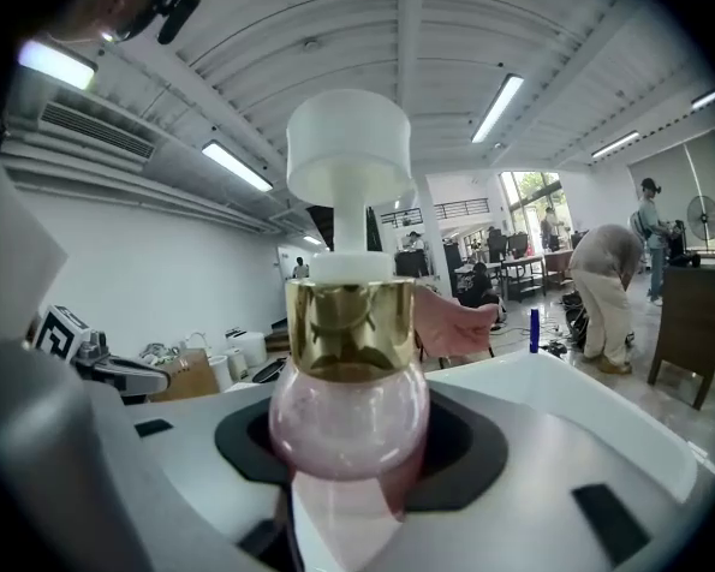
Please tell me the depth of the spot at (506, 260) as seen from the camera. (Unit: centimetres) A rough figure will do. Approximately 291 cm.
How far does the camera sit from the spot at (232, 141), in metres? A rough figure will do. Looks like 1.56 m.
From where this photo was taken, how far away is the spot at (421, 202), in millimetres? Around 3008 mm.
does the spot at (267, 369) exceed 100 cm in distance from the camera yes
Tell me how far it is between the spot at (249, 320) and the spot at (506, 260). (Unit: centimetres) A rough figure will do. The distance is about 520 cm.
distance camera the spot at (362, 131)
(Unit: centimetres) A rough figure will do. Approximately 7 cm.
